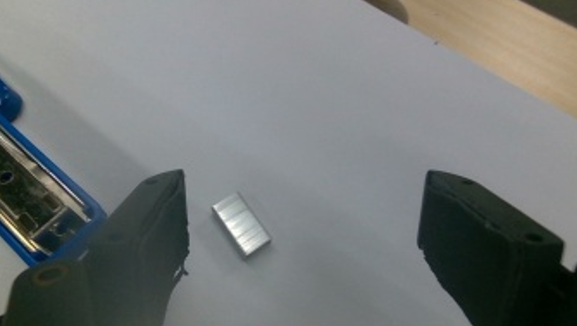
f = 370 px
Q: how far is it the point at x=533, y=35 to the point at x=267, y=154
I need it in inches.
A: Estimated: 8 in.
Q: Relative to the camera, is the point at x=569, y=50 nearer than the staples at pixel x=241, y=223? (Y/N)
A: N
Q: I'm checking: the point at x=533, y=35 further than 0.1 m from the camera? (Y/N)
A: Y
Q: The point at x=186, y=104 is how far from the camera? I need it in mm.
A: 174 mm, roughly.
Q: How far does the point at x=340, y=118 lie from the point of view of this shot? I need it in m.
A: Approximately 0.18 m.
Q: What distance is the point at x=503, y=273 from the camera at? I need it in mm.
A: I'd say 70 mm.
